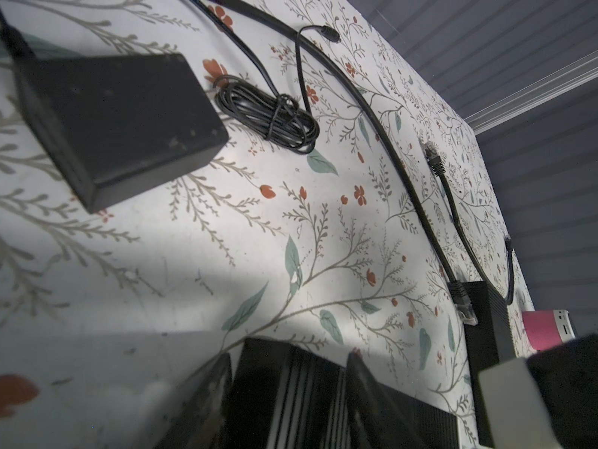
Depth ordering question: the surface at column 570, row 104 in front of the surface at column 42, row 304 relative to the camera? no
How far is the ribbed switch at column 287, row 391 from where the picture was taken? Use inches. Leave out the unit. 3.3
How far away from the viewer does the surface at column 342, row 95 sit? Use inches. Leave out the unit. 9.0
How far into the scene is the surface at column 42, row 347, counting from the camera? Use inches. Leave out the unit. 2.6
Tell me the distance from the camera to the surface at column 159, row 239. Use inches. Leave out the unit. 3.7
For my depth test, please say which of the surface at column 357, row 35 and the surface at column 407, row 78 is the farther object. surface at column 407, row 78
